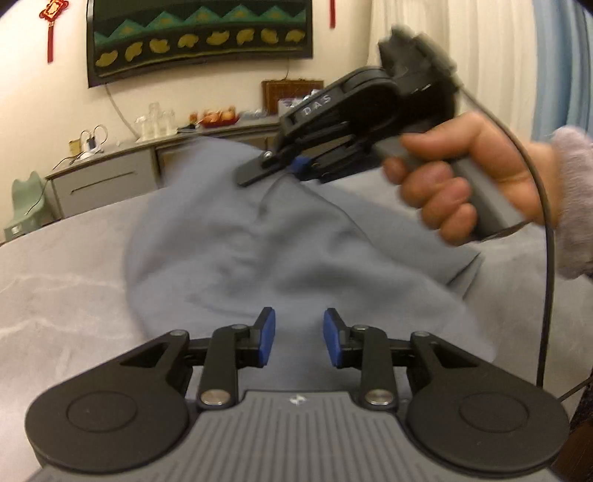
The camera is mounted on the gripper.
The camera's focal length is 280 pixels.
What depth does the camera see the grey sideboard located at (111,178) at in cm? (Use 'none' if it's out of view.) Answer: Roughly 115.7 cm.
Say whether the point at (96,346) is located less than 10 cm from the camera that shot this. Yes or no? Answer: No.
